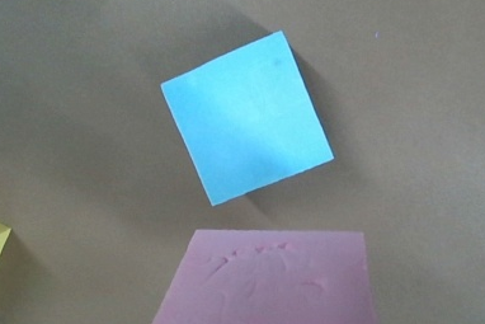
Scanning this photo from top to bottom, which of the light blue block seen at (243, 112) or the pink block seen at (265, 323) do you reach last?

the pink block

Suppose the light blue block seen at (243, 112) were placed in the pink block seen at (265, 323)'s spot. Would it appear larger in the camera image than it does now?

yes

